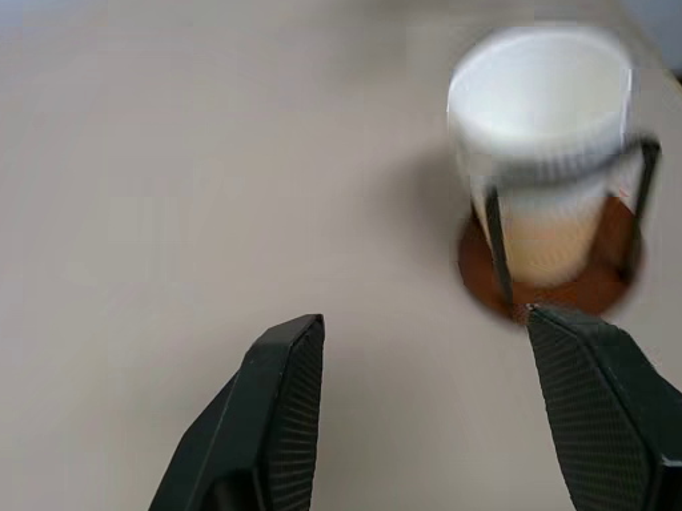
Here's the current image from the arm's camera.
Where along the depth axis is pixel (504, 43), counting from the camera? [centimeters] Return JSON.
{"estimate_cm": 22.5}
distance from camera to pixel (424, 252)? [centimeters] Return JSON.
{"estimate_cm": 31.5}
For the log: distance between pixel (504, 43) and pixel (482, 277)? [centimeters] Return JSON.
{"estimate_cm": 12.5}
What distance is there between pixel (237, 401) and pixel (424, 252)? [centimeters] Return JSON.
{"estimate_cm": 25.4}
